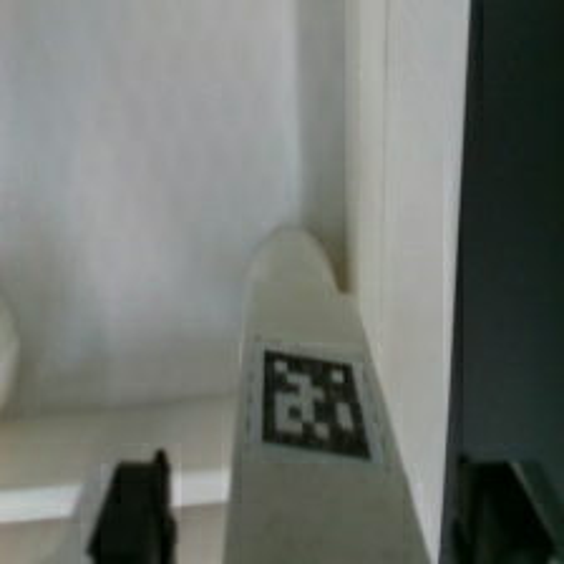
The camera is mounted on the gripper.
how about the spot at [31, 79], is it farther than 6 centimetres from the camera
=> yes
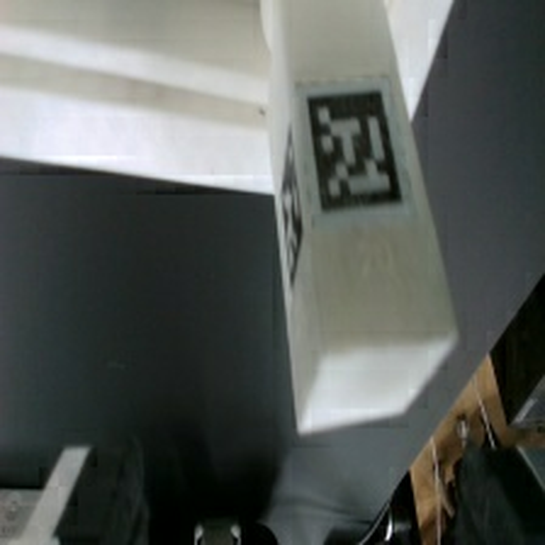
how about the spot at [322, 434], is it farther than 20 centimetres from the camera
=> yes
